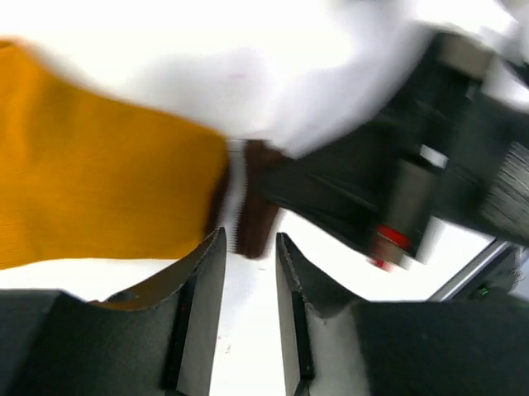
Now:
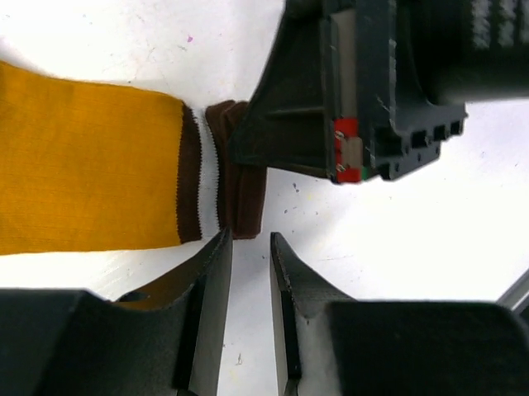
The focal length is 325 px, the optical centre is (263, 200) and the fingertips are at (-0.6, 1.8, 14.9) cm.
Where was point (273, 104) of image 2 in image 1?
[316, 170]
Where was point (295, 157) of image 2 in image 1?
[324, 216]
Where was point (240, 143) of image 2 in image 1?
[271, 184]
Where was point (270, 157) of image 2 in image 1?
[298, 205]
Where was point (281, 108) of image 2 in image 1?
[324, 177]
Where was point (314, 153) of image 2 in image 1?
[345, 220]
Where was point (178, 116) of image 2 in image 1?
[214, 146]
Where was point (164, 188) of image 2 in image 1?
[192, 209]
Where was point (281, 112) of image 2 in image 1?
[323, 181]
